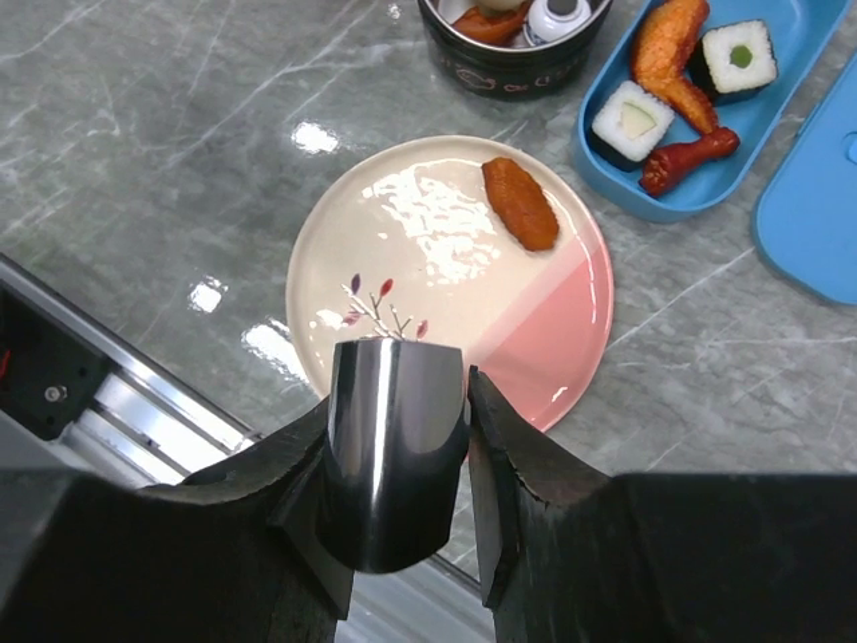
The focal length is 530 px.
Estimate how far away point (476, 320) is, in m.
0.341
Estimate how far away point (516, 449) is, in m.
0.090
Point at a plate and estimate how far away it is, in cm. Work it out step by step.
Location: (406, 253)
Edge pixels: (294, 251), (612, 299)
Size in the image = sqrt((612 - 294)^2 + (299 - 251)^2) = 322 px
Real size ≈ 20.6 cm
Depth = focal length * real size / size in the image = 530 * 20.6 / 322 = 33.9 cm
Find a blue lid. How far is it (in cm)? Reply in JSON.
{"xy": [808, 206], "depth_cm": 33.0}
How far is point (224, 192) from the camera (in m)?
0.365
